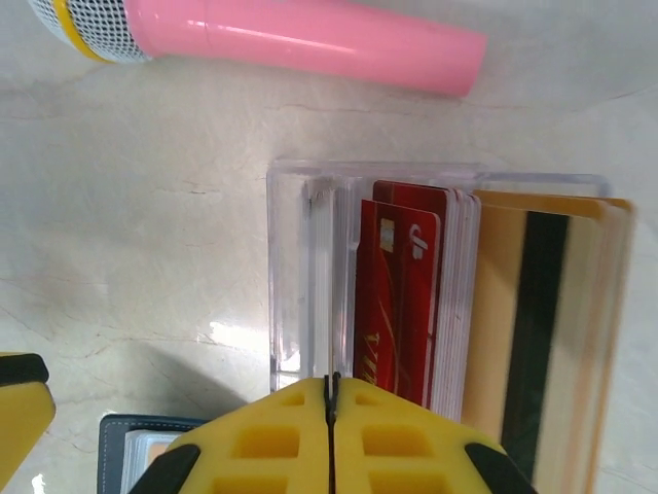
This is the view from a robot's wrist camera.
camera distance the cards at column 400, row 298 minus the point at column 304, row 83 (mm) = -45
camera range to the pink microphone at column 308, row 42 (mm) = 148
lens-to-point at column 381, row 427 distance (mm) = 70
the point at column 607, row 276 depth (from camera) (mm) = 97
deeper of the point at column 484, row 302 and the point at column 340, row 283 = point at column 340, row 283
